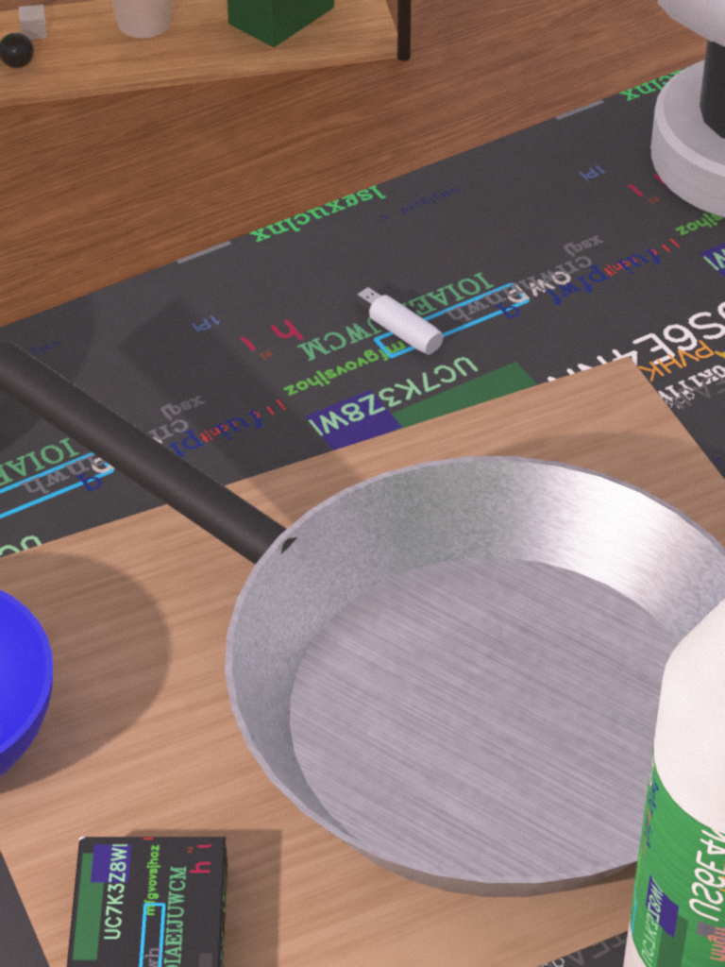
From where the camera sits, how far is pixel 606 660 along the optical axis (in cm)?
110.2

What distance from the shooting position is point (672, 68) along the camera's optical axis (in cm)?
274.9

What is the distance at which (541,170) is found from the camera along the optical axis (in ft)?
4.45

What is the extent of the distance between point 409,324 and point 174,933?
389 millimetres

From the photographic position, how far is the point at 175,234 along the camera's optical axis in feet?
8.36

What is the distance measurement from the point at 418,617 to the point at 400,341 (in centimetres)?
19.3

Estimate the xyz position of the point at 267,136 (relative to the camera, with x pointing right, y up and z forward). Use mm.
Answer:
(-104, 381, 2664)

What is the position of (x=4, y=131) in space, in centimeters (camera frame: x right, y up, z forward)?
(-39.4, 38.7, 267.1)

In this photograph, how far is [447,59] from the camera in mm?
2761

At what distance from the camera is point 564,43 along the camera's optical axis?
2782mm

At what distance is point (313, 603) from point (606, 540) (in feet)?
0.46

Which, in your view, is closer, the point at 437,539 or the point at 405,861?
the point at 405,861

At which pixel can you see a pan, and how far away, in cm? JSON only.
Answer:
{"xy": [443, 649], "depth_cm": 110.7}

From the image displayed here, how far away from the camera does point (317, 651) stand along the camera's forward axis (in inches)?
43.56

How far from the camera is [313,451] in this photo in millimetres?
1202

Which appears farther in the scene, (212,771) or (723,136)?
(723,136)

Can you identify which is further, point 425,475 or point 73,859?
point 425,475

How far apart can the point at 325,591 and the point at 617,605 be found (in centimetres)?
13.6
